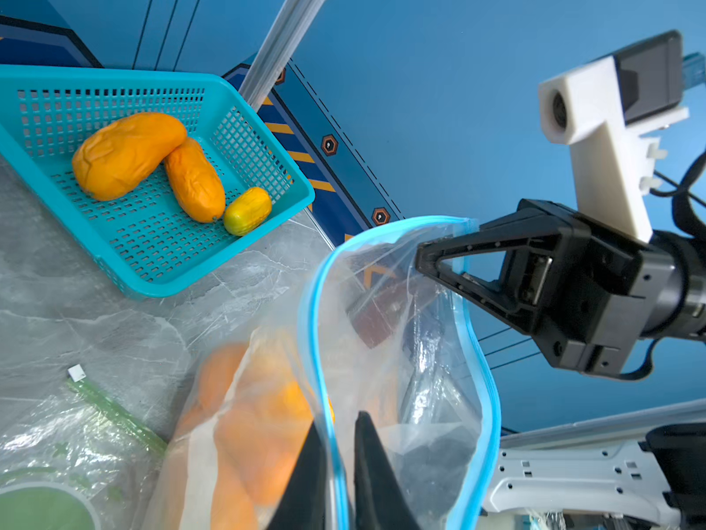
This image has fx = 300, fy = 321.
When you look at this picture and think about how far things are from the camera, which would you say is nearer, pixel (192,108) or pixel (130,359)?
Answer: pixel (130,359)
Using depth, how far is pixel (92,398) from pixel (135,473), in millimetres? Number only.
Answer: 82
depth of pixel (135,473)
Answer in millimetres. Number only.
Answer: 291
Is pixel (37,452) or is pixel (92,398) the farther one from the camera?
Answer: pixel (92,398)
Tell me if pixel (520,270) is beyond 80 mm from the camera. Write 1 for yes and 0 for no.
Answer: 1
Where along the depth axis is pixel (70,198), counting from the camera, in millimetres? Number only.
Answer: 351
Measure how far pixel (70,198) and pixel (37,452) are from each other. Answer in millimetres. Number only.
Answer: 260
